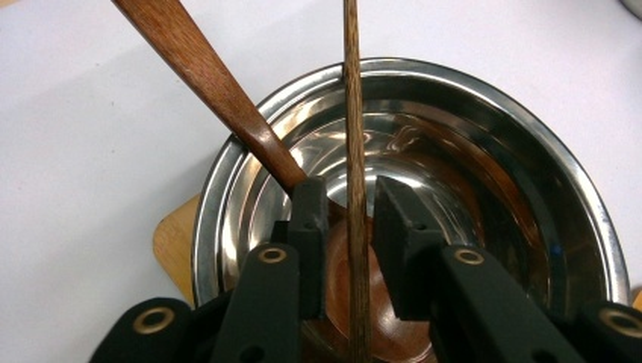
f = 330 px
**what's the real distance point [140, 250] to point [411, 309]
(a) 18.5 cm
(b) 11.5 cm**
b

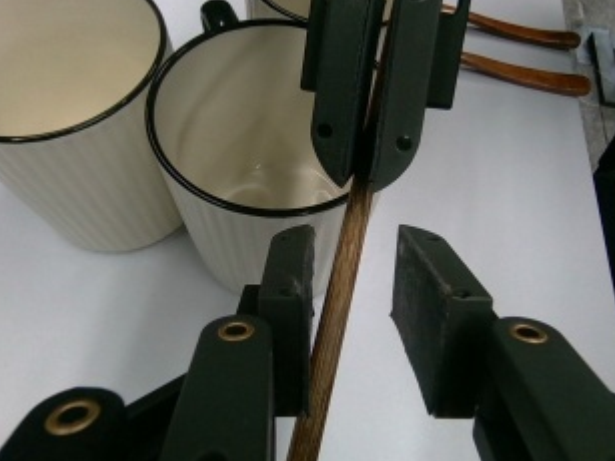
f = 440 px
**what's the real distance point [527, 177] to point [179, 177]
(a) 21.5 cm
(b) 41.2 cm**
a

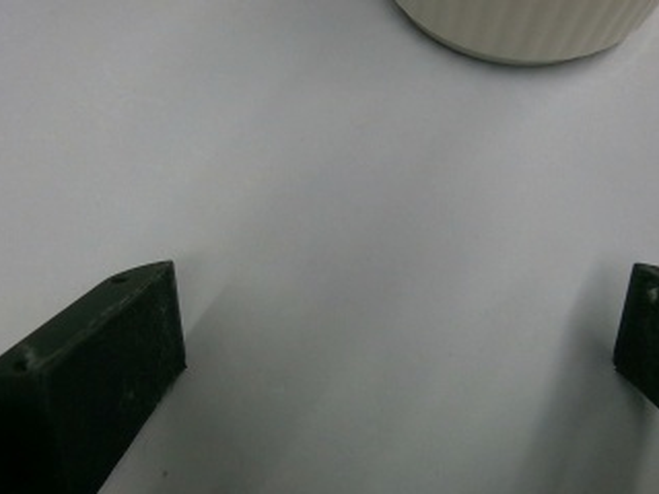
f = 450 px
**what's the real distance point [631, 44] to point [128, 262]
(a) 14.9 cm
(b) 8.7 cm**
a

